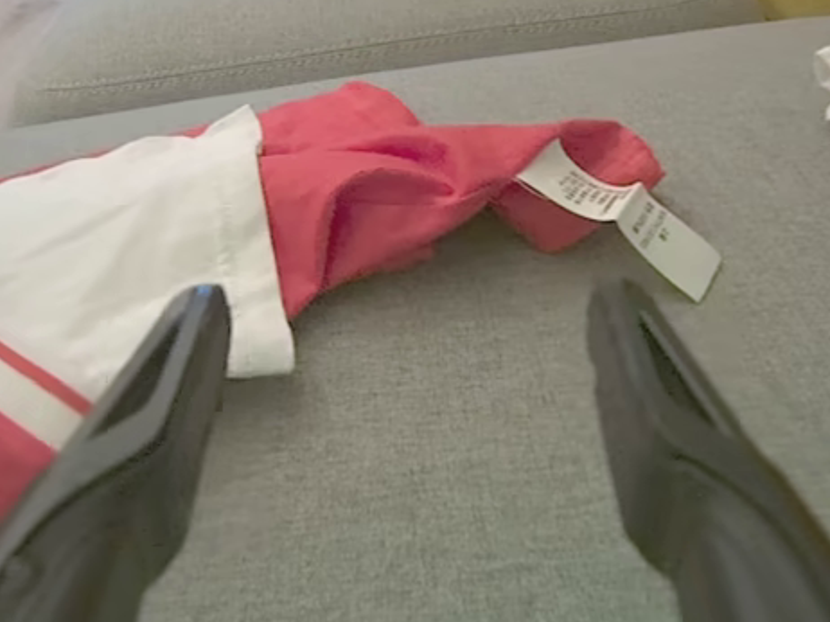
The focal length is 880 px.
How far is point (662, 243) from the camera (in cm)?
26.2
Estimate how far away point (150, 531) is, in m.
0.081
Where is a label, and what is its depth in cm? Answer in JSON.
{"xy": [671, 245], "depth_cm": 26.3}
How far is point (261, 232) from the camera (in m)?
0.249
